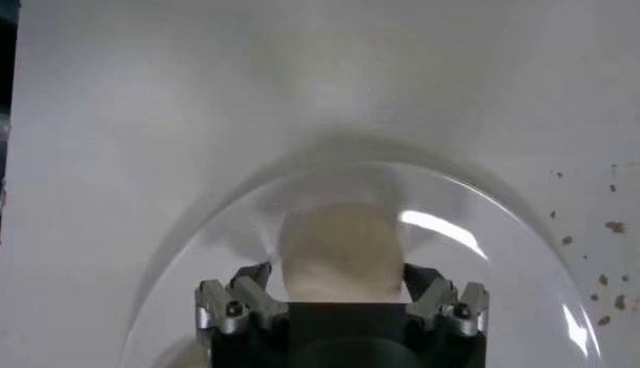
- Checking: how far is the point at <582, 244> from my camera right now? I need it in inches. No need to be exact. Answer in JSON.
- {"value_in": 10}
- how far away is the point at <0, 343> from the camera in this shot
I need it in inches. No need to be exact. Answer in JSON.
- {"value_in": 9}
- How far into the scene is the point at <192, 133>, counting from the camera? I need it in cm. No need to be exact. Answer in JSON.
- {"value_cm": 25}
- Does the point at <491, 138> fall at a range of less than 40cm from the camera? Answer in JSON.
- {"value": true}
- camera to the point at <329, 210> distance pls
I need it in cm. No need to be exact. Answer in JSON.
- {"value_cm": 23}
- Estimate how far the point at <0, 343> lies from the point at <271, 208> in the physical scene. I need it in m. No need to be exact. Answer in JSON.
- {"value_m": 0.20}
